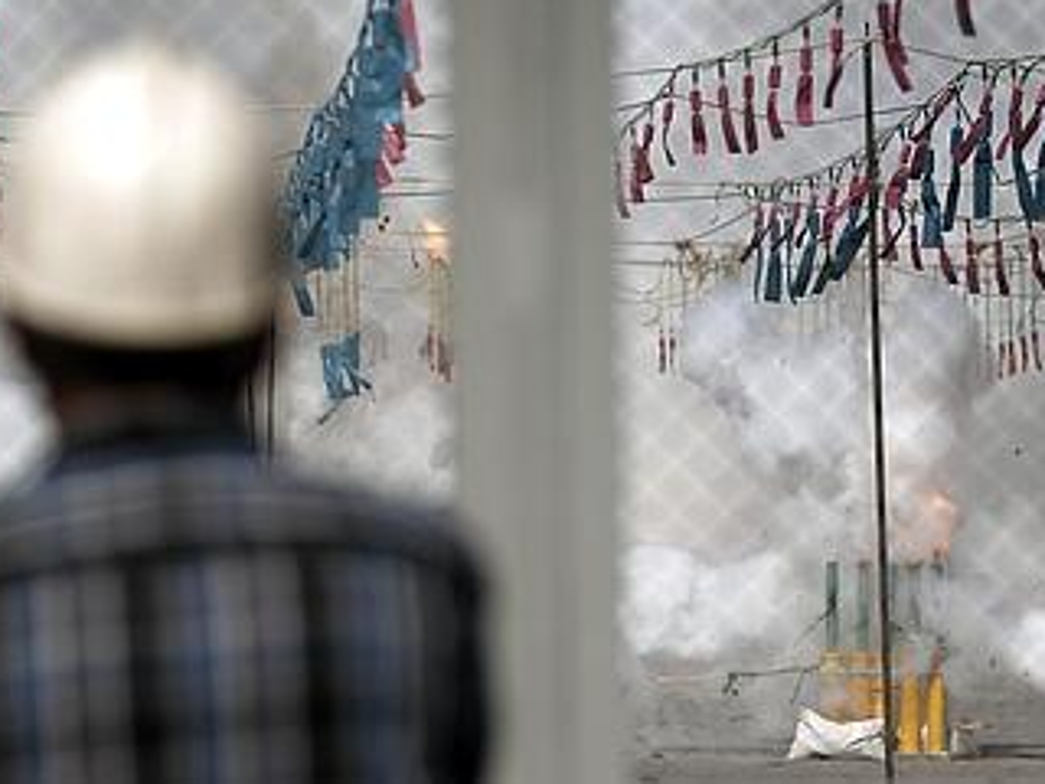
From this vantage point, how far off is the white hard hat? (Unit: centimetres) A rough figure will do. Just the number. 318
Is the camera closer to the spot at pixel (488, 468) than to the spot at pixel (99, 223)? No
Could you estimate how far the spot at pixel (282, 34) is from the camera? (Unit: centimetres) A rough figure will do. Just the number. 457
